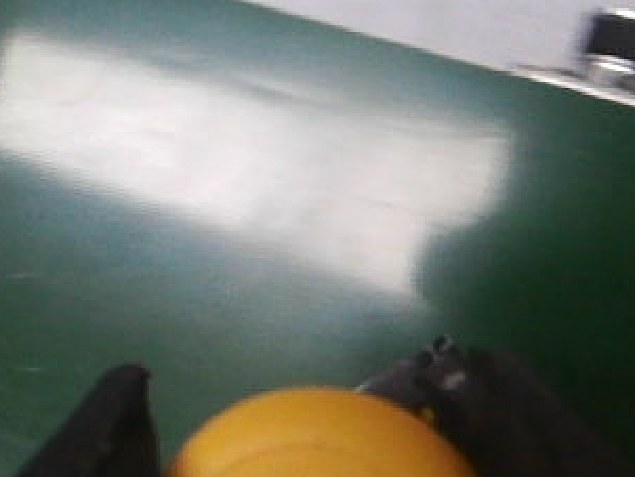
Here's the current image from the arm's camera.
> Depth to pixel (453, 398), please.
4.5 inches.
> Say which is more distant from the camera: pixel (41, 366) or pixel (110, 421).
Pixel (41, 366).
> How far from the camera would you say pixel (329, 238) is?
9.5 inches.
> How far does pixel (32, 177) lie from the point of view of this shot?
10.0 inches.
